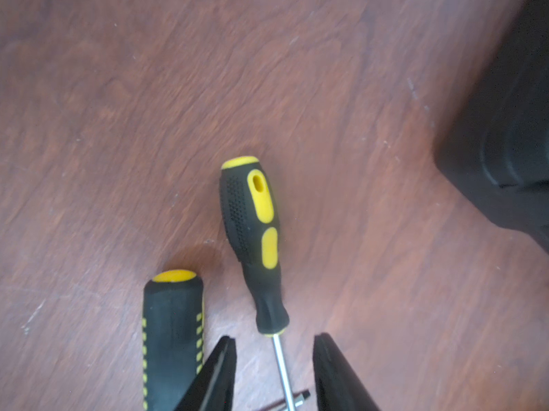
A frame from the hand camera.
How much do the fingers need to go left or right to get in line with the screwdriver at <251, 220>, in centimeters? left: 1.2
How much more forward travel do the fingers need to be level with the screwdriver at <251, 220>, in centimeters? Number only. 2.8
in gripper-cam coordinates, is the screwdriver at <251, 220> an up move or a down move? up
